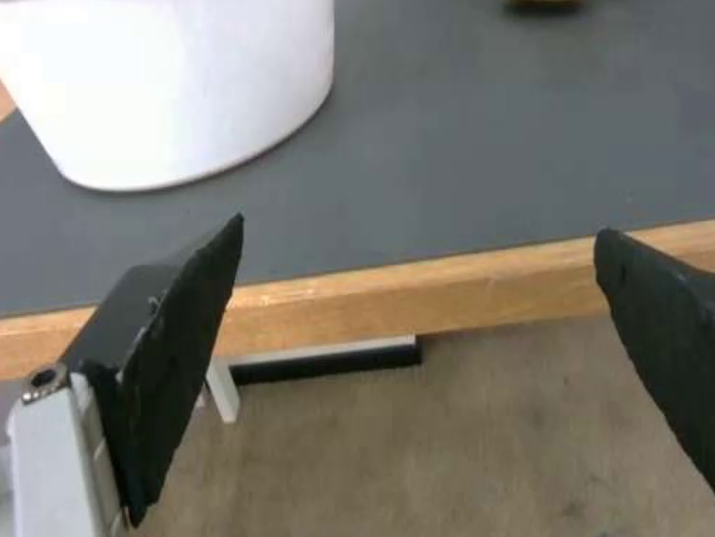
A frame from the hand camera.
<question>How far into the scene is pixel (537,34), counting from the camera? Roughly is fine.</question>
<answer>35 centimetres</answer>
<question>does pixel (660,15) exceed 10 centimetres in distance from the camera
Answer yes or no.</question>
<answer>Yes</answer>
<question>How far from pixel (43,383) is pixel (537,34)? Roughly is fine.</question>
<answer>37 centimetres</answer>
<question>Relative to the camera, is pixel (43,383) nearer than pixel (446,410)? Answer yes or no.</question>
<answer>Yes</answer>
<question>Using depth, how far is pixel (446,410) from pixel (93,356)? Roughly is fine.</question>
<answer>105 centimetres</answer>
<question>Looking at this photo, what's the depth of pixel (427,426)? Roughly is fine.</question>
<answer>106 centimetres</answer>
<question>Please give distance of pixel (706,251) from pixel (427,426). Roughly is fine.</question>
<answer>91 centimetres</answer>
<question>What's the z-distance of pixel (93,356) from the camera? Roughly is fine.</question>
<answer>8 centimetres</answer>
